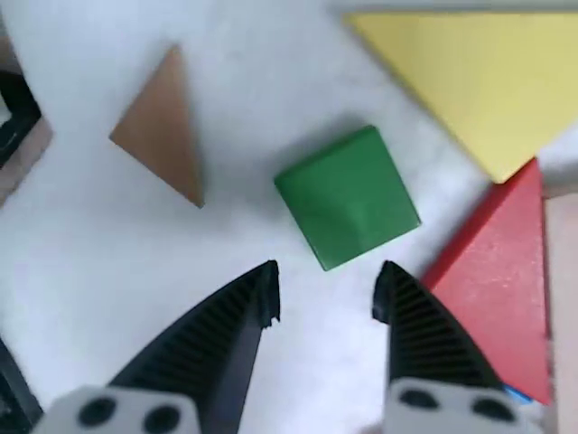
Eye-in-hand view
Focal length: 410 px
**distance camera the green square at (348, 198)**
12.8 cm

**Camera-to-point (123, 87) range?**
12.2 cm

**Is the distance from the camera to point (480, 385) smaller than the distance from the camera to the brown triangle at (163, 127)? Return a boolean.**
true

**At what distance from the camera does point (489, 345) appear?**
14.2 cm

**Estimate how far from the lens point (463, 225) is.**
13.9 cm

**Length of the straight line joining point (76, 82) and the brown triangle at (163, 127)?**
3.0 cm

